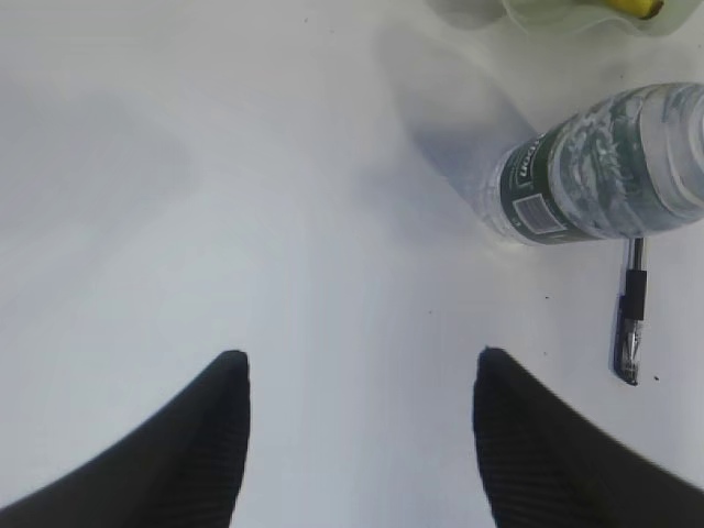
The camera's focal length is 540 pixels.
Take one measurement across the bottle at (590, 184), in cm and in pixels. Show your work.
True span: about 5.5 cm
Opposite edges: (585, 112), (594, 239)
Span in pixels = sqrt((594 - 585)^2 + (239 - 112)^2) = 127 px
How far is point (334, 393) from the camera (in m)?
0.303
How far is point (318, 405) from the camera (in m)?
0.302
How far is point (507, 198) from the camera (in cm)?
28.5
